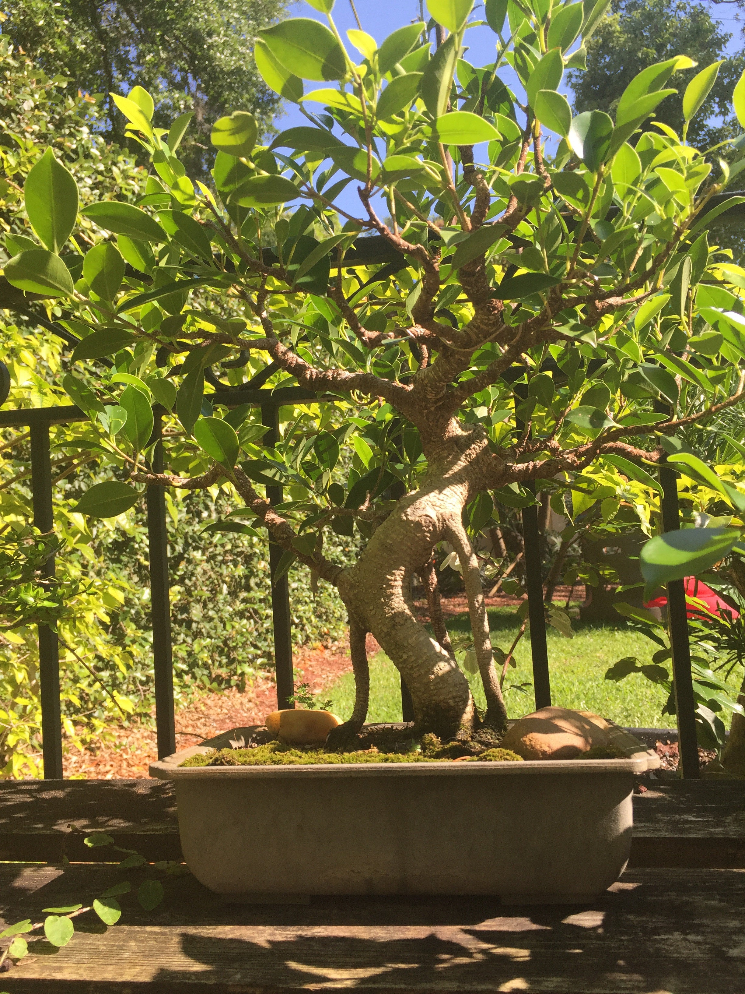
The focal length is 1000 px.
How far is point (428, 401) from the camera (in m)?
0.732
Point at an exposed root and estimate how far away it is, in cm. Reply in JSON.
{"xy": [480, 627], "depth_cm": 71.4}
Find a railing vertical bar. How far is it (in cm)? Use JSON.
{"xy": [46, 632], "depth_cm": 104.2}
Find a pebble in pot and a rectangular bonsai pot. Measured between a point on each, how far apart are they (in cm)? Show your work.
Pebble in pot: at (556, 734), depth ≈ 65.7 cm
Rectangular bonsai pot: at (408, 829), depth ≈ 62.8 cm
Offset across the image ≈ 11.2 cm
Depth offset = 65.7 − 62.8 = 2.9 cm
Total distance = √(offset across the image² + depth offset²) = √(11.2² + 2.9²) = 11.6 cm
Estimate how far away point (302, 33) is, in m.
0.515
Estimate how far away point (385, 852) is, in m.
0.633
